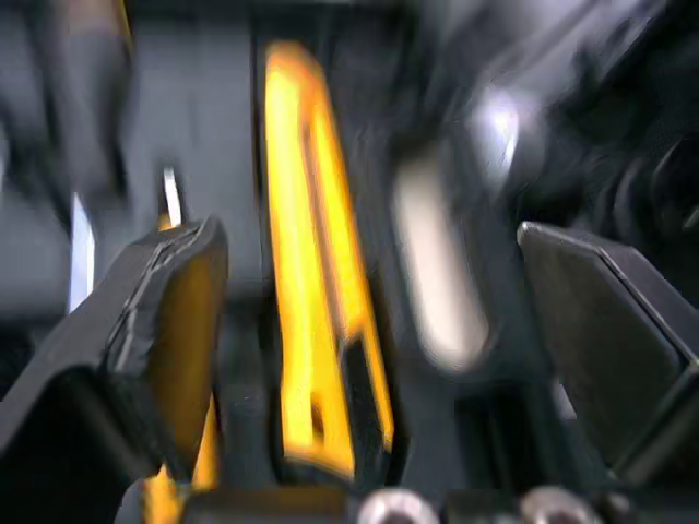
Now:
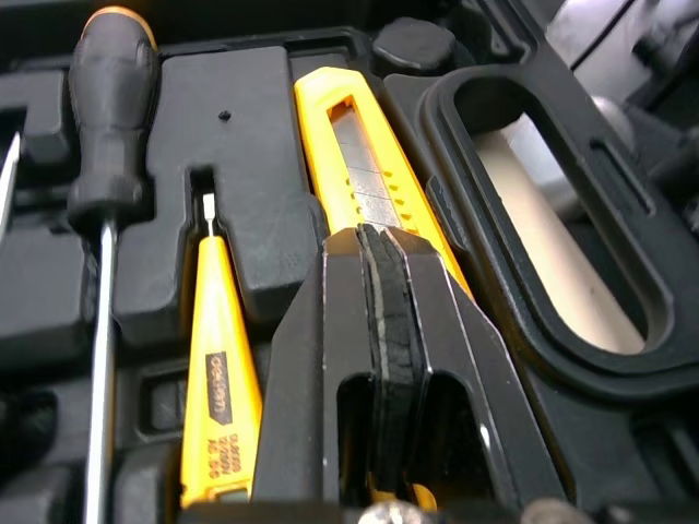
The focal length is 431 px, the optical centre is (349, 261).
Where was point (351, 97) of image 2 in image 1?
[308, 140]
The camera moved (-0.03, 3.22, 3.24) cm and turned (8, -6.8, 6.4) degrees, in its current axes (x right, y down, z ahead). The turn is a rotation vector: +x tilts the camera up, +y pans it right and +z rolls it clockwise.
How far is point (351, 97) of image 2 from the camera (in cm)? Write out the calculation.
Same point in image 1: (308, 140)
Lens distortion: small
Corrected for the turn = (308, 140) rotated by (-8, 6.8, -6.4) degrees = (350, 206)
Disparity in y = 206 - 97 = 109 px
Pixels from centre = 206 - 261 = -55 px
Depth = (focal length * move down - pixels from centre * move ahead) / disparity = (431 * 3.22 - (-55) * 3.24) / 109 = (1387.82 - (-178.2)) / 109 = 1566.02 / 109 = 14.4 cm
